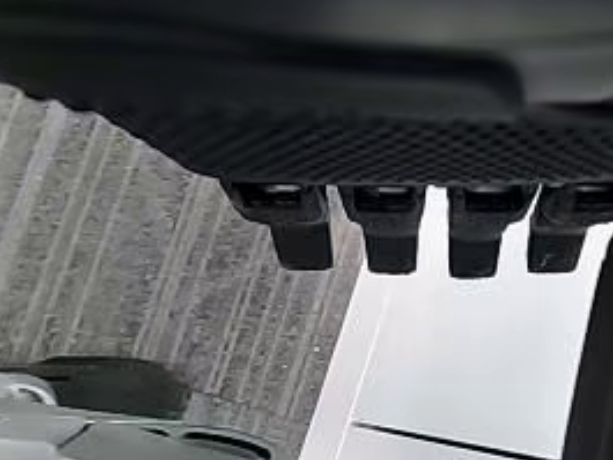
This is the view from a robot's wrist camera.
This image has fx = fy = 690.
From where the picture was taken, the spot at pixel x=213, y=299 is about 64.2 centimeters away.
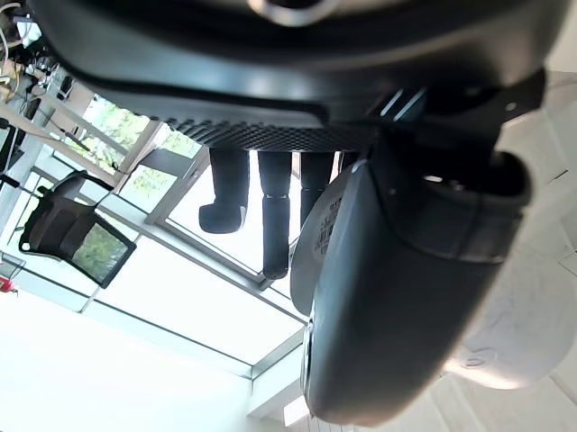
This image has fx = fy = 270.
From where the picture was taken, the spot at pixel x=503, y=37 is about 3.8 centimeters away.
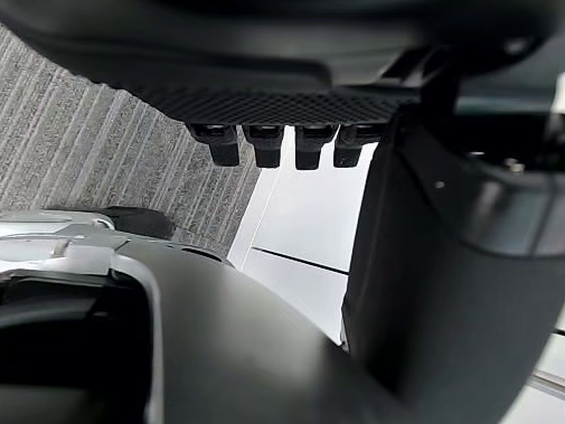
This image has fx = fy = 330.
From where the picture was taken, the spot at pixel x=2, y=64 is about 50.3 centimeters away.
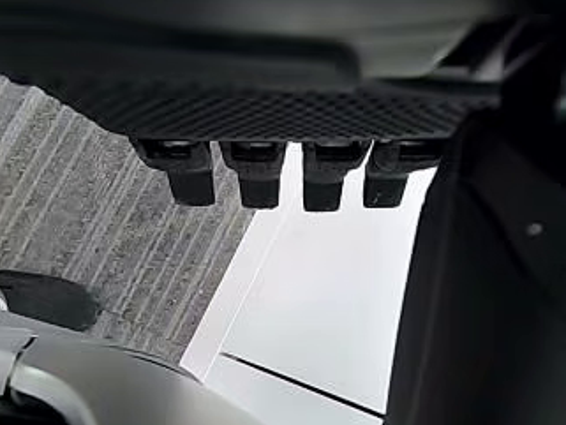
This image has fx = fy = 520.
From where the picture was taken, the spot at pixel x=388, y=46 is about 5.5 centimeters away.
